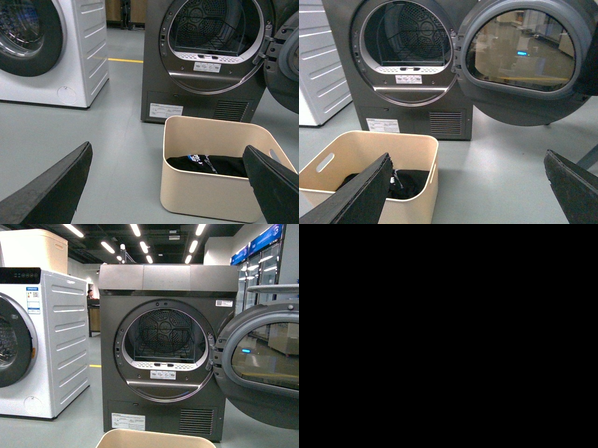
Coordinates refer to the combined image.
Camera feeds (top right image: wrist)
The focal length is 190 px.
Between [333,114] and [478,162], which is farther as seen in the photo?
[333,114]

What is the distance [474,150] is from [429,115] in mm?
282

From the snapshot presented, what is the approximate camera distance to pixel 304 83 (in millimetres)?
1017

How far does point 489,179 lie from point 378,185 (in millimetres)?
748

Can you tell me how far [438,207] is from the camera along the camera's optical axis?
0.66m

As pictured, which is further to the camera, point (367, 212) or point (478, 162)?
point (478, 162)

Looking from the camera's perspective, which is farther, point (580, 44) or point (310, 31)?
point (310, 31)

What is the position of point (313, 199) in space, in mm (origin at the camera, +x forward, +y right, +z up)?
(488, -358, -226)

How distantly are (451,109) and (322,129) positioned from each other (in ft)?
2.67

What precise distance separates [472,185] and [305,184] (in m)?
0.56

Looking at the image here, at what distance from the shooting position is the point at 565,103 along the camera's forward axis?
603 mm

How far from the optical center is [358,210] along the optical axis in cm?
6.8

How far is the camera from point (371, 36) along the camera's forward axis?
0.84 meters

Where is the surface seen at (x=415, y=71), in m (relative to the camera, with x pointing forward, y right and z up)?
(0.858, -0.155, 0.197)

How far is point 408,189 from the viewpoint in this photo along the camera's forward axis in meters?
0.67

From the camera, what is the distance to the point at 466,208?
657 millimetres

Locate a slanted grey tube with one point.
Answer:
(589,157)

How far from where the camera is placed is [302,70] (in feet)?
3.28
